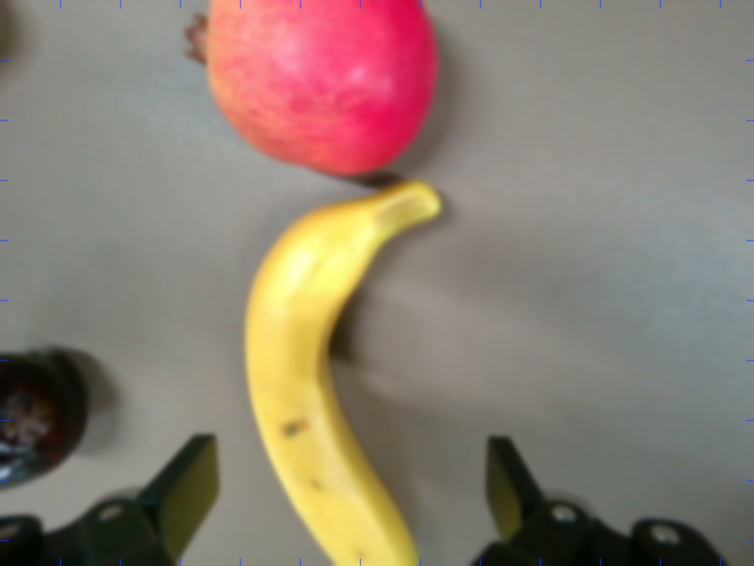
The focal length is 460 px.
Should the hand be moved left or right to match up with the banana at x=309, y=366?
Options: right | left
left
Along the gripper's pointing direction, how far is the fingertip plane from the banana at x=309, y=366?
0.025 metres
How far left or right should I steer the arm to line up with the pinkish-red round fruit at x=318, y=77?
left by 0.007 metres
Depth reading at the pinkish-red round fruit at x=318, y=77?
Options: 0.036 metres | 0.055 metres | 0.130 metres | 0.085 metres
0.130 metres
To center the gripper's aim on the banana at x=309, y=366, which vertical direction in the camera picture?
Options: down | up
up
